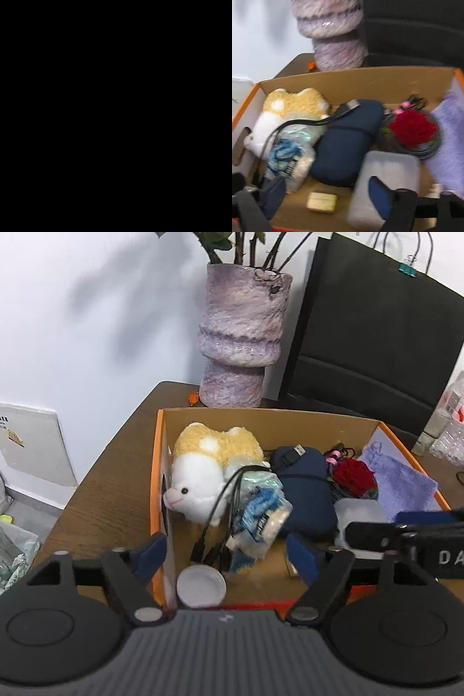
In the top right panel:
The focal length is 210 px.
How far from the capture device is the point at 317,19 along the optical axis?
1.059 ft

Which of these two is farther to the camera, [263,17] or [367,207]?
[263,17]

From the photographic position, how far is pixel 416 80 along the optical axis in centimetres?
29.2

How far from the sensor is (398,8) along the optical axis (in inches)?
10.71

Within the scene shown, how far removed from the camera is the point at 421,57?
0.310 meters

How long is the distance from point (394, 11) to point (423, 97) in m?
0.139

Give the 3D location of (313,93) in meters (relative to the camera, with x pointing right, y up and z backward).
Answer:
(-0.051, 0.033, -0.302)

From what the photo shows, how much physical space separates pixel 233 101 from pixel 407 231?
1.154m

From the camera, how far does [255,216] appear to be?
63 millimetres

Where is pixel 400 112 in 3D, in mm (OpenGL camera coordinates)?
(76, 6, -289)

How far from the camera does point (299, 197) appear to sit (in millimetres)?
239

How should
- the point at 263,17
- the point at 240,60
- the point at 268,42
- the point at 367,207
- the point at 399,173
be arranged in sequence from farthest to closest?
the point at 240,60 > the point at 268,42 > the point at 263,17 > the point at 399,173 > the point at 367,207

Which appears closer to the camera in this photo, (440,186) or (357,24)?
(440,186)

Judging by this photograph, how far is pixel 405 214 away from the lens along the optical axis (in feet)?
0.234

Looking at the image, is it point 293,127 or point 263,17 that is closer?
point 293,127

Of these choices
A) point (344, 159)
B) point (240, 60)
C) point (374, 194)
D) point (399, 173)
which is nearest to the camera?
point (374, 194)

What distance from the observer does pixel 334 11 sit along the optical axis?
312mm

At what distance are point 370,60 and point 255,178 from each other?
268 millimetres

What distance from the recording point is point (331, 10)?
30.9cm

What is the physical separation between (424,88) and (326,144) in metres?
0.171

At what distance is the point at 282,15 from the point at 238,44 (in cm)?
28.1

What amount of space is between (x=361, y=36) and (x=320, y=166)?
11.31 inches

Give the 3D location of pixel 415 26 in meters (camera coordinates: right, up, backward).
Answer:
(0.105, 0.136, -0.281)
